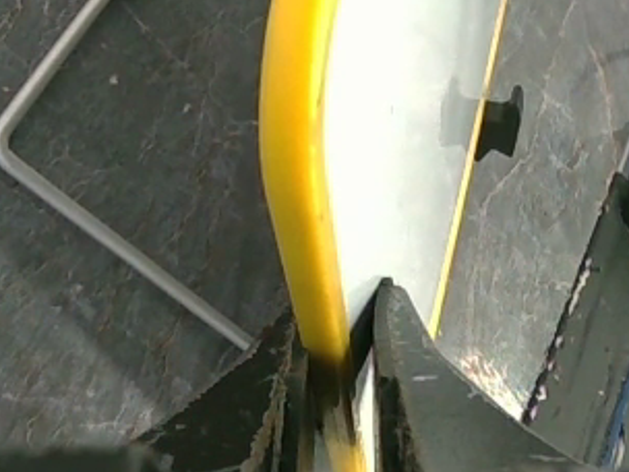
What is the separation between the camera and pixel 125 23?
25.1 centimetres

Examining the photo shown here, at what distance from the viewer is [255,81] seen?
11.18 inches

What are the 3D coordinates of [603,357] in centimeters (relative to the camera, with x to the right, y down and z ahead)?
(14.9, 6.2, 41.4)

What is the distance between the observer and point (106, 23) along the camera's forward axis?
9.70 inches

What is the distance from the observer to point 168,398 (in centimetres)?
23.5

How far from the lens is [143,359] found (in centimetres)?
23.2

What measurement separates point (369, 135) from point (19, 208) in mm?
124

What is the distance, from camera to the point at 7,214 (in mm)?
214

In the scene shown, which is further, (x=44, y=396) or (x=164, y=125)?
(x=164, y=125)

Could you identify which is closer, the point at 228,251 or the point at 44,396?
the point at 44,396

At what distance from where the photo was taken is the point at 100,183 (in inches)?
9.21

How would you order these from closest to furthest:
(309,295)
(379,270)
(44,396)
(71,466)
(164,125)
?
1. (71,466)
2. (309,295)
3. (379,270)
4. (44,396)
5. (164,125)

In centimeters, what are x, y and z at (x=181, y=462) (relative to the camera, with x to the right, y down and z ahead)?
(-1.2, 2.1, 7.7)

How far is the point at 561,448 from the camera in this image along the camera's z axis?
0.370 metres

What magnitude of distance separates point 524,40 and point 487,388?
19.5 centimetres

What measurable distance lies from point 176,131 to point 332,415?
14.3cm

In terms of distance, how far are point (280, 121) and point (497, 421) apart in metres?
0.044

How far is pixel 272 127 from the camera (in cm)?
10.1

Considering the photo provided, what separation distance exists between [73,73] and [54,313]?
0.069m

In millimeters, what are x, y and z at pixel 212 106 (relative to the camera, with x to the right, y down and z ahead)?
(-34, -43, 268)

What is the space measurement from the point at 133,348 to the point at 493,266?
18.9cm

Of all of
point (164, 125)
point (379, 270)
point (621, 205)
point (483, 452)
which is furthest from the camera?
point (621, 205)

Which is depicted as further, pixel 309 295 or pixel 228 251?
pixel 228 251
